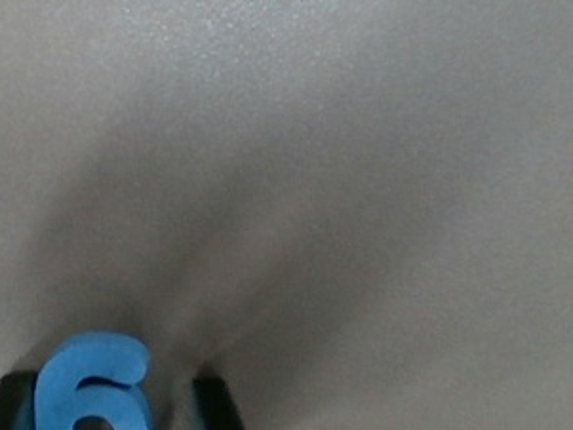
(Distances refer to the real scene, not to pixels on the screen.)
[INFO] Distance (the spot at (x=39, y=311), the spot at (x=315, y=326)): 5.7 centimetres
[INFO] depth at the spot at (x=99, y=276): 15.1 centimetres
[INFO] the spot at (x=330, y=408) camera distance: 16.0 centimetres
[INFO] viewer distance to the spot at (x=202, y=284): 15.3 centimetres
